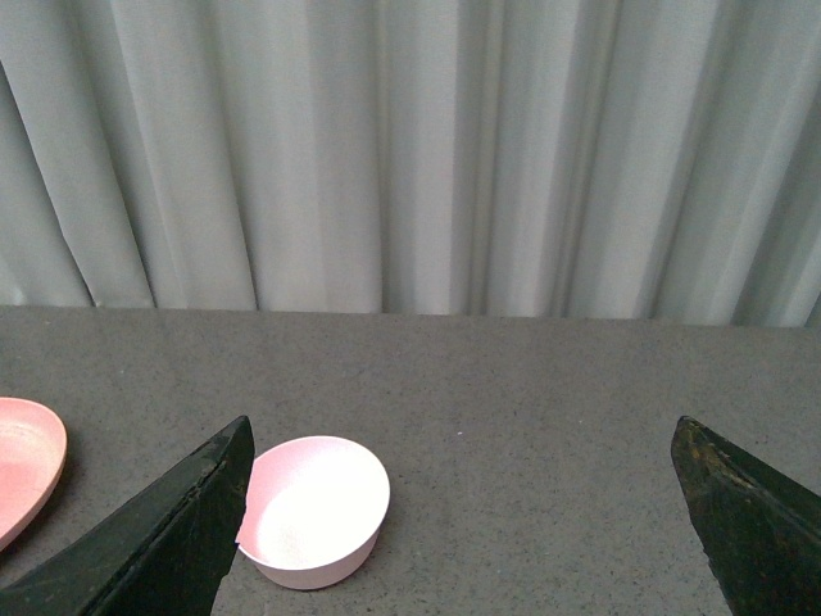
To be in line with the bowl at 314,508, the fingertips should slide 9 centimeters left.
The approach-axis offset between the TCP and the bowl at 314,508 is 21 centimeters.
For the jaws to point directly at the bowl at 314,508, the camera frame direction is down.
